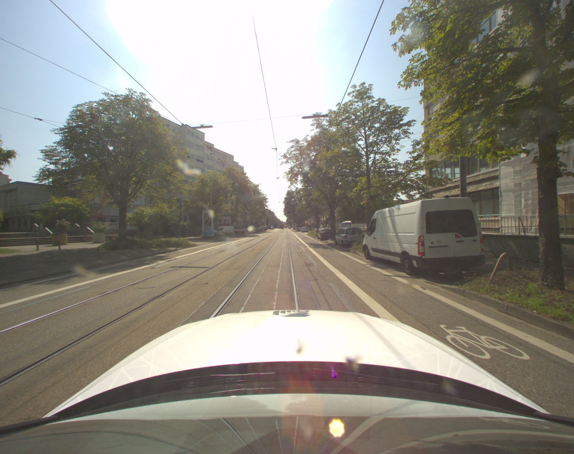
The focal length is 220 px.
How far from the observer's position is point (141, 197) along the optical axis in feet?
56.7

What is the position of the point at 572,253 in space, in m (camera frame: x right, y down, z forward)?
(9.06, 0.83, 7.09)

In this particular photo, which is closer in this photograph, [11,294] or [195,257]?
[11,294]

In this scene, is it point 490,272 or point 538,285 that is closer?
point 538,285

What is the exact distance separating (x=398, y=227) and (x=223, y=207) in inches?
1330

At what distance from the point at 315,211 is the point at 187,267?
101ft

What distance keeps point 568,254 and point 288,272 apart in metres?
9.04

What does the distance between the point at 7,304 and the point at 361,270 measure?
9075mm

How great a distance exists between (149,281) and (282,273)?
393 cm

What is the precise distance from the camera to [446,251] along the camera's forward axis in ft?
22.2

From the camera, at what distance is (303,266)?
29.1 ft

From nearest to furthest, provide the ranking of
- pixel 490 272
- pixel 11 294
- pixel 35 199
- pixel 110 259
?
pixel 490 272 → pixel 11 294 → pixel 110 259 → pixel 35 199

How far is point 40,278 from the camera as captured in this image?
24.6 ft

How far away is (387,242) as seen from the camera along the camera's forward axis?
8.94m

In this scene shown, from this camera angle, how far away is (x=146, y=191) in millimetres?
19071

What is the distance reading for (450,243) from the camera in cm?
681

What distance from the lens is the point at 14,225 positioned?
33.4 m

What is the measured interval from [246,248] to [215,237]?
1864 cm

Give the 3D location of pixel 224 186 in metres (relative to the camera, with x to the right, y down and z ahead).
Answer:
(-9.12, -5.83, 32.78)

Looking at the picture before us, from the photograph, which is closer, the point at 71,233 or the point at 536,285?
the point at 536,285

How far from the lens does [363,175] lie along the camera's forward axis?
43.7 ft

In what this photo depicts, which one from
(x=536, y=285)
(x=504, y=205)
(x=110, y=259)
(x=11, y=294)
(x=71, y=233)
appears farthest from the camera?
(x=71, y=233)

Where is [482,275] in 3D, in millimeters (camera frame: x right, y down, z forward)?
(4689, 1149, 5367)
